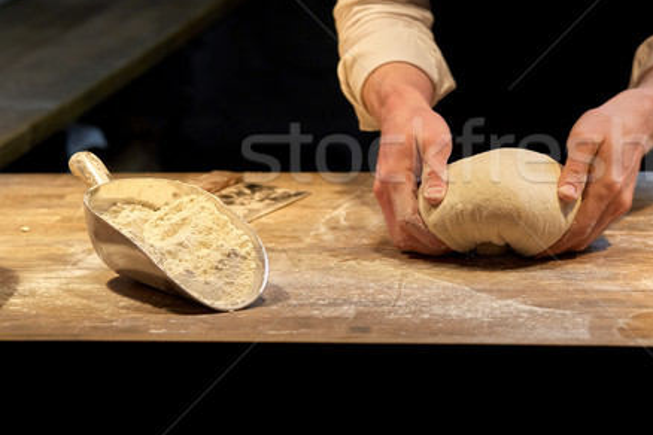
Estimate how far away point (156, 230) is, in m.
2.10
